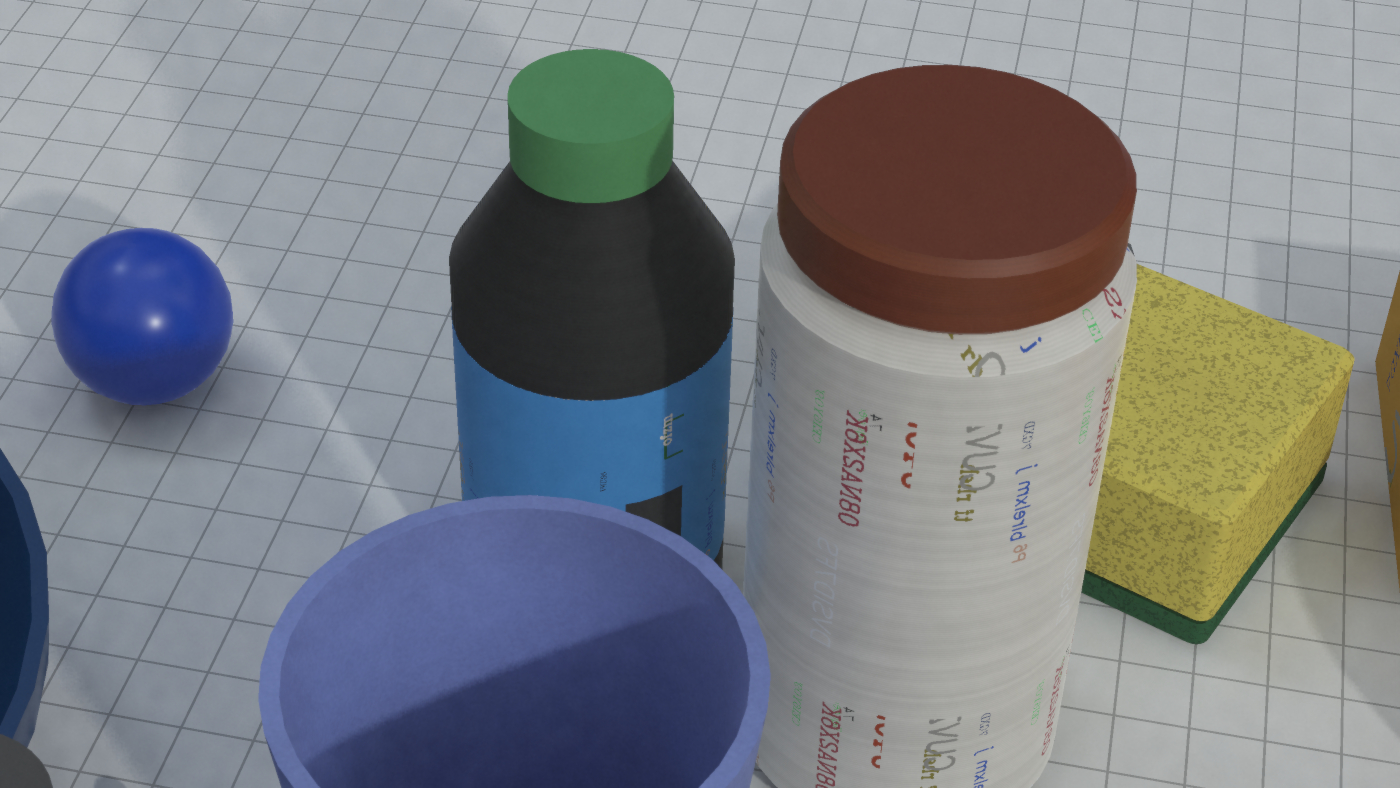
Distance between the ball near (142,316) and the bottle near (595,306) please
It's about 13.4 cm.
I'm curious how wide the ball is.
3.9 cm wide.
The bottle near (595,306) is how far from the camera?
Looks like 44.3 cm.
